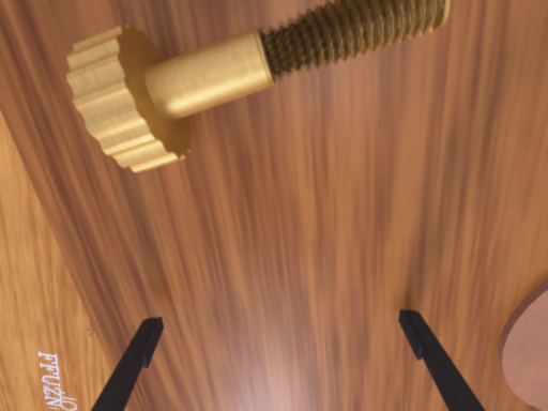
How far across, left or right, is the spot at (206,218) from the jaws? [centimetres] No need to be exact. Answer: Left 3 cm.
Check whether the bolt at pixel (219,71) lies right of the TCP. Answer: No.
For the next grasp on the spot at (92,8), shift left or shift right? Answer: Left.
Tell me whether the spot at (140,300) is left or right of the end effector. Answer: Left.
